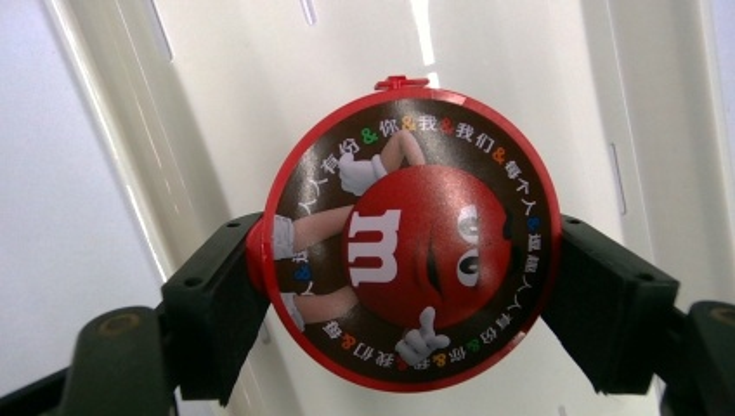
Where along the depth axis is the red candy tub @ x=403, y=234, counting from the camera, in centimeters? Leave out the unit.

6.6

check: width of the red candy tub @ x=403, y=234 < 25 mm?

no

